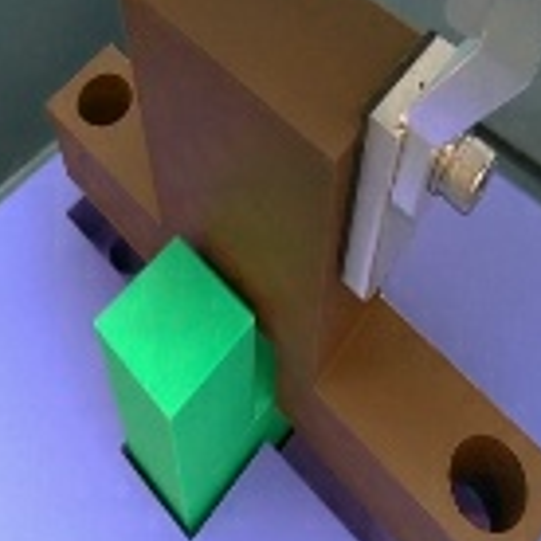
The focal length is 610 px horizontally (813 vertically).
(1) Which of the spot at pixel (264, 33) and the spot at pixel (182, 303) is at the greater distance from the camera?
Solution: spot at pixel (182, 303)
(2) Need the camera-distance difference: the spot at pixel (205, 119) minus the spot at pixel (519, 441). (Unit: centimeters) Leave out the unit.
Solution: -3.0
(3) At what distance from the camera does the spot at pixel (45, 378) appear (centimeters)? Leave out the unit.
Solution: 20.8
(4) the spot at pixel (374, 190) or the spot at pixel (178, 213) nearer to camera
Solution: spot at pixel (374, 190)
